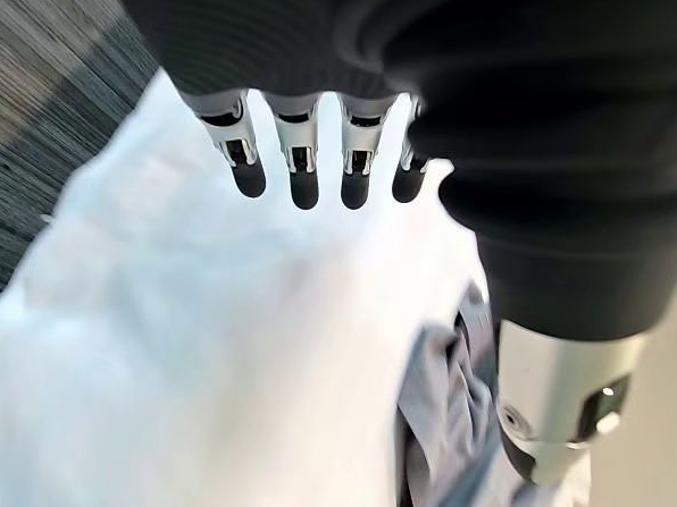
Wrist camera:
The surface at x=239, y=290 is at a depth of 7.3 inches.
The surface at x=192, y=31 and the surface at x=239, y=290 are 5.4 inches apart.
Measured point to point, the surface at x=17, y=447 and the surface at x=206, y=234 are 5.0 inches apart.
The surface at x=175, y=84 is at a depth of 3.2 inches.
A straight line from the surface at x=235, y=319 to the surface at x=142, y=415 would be 2.2 inches long.
